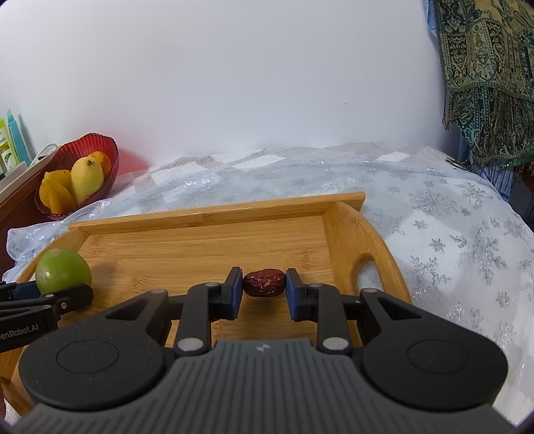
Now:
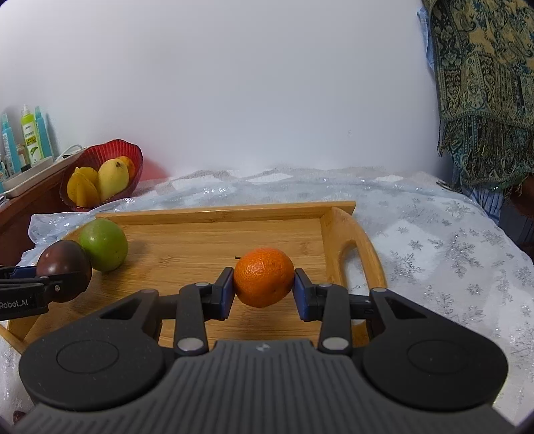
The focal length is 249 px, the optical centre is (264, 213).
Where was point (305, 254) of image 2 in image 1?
[307, 268]
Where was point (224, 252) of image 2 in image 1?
[207, 269]
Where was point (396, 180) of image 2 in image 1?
[403, 158]
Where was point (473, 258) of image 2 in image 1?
[499, 257]
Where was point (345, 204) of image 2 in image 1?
[352, 197]
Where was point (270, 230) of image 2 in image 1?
[262, 235]
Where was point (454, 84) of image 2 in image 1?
[458, 52]
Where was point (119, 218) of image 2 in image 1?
[92, 227]
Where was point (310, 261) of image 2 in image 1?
[314, 278]
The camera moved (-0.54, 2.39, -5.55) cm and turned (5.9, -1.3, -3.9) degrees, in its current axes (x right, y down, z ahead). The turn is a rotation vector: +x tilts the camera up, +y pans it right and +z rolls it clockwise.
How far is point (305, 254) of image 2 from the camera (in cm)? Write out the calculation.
Match in image 1: (307, 268)
Lens distortion: small
With the camera's turn undone = (307, 268) rotated by (-5.9, 1.3, 3.9) degrees = (309, 299)
Parallax in y = 299 - 254 = 45 px
Pixels from centre = 299 - 213 = 86 px
Depth = (focal length * move down - pixels from centre * move ahead) / parallax = (249 * 2.39 - 86 * (-5.55)) / 45 = (595.11 - (-477.3)) / 45 = 1072.41 / 45 = 23.8 cm
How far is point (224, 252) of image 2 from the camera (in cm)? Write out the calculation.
Match in image 1: (207, 269)
Lens distortion: small
With the camera's turn undone = (207, 269) rotated by (-5.9, 1.3, 3.9) degrees = (207, 292)
Parallax in y = 292 - 252 = 40 px
Pixels from centre = 292 - 213 = 79 px
Depth = (focal length * move down - pixels from centre * move ahead) / parallax = (249 * 2.39 - 79 * (-5.55)) / 40 = (595.11 - (-438.45)) / 40 = 1033.56 / 40 = 25.8 cm
